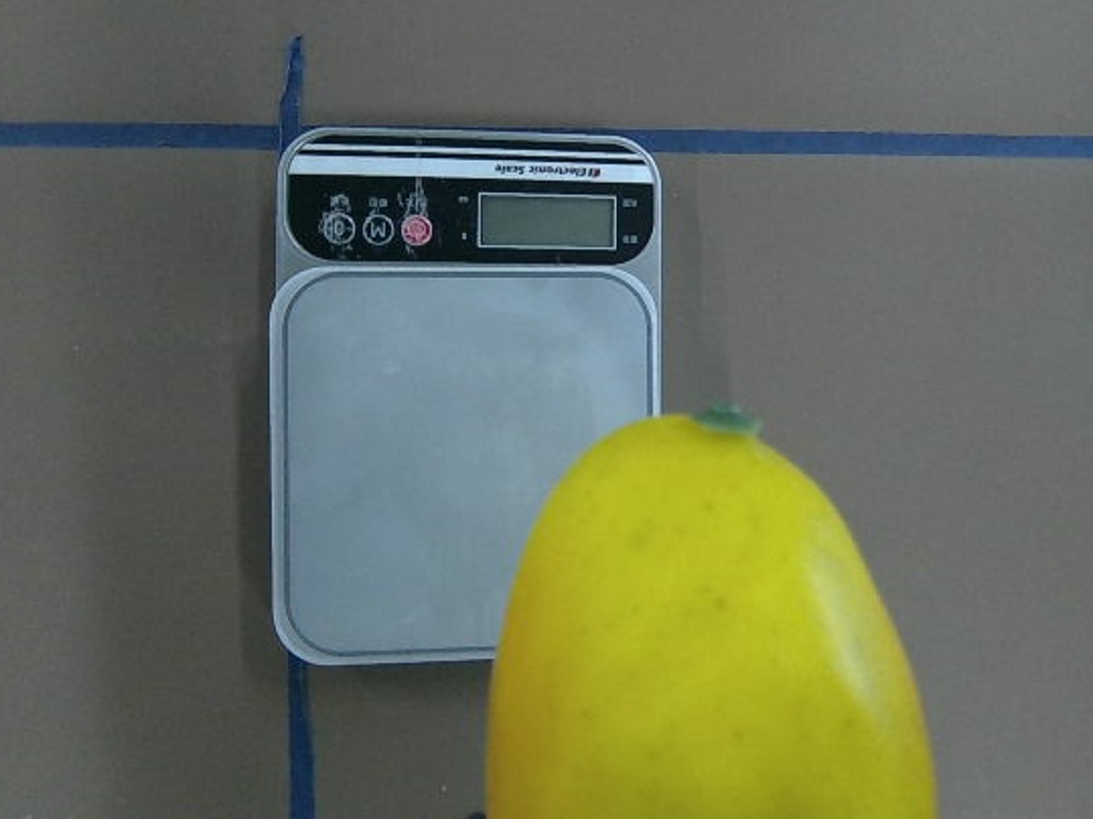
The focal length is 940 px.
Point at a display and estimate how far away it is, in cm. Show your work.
Position in the image: (540, 221)
Edges: (479, 220), (615, 220)
Size in pixels = 615 - 479 = 136 px
True size ~ 5.3 cm
Depth = focal length * true size / size in pixels = 940 * 5.3 / 136 = 36.6 cm
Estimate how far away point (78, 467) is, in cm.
36.8
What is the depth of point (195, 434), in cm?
37.3
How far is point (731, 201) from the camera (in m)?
0.396
